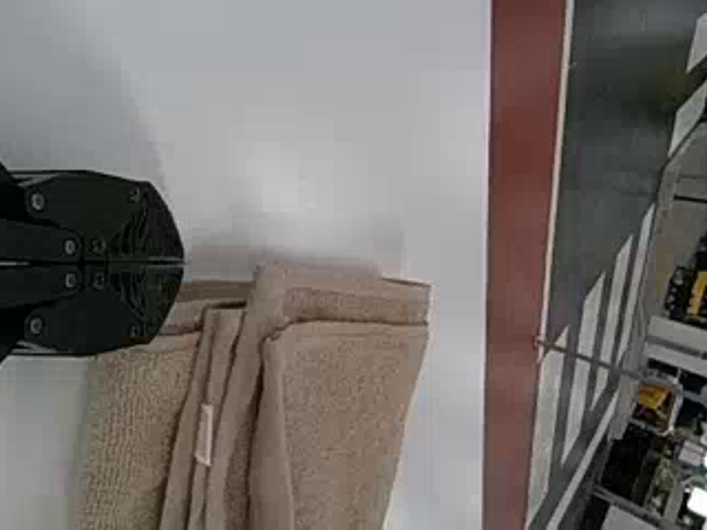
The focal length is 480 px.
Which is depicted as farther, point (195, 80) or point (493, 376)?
point (493, 376)

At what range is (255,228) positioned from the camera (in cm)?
25.1

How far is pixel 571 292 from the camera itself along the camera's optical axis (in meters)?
3.77

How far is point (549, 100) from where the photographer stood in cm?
259.2

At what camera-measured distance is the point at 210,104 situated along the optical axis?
214 mm

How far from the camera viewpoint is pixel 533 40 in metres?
2.28

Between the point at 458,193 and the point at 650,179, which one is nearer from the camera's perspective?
the point at 458,193

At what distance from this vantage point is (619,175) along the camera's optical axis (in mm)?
4026

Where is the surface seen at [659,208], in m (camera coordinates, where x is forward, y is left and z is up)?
(5.701, -3.621, 0.668)

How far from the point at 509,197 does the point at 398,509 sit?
88.73 inches

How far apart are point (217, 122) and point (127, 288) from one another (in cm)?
9.9

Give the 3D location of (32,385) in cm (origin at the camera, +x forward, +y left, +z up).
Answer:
(18.6, 12.8, -4.8)

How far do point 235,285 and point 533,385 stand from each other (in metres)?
3.85

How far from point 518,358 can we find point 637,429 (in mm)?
6146

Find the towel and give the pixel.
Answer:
[339,409]

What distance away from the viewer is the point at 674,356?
6.44 meters

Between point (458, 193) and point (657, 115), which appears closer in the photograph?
point (458, 193)

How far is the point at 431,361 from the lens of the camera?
44.0cm
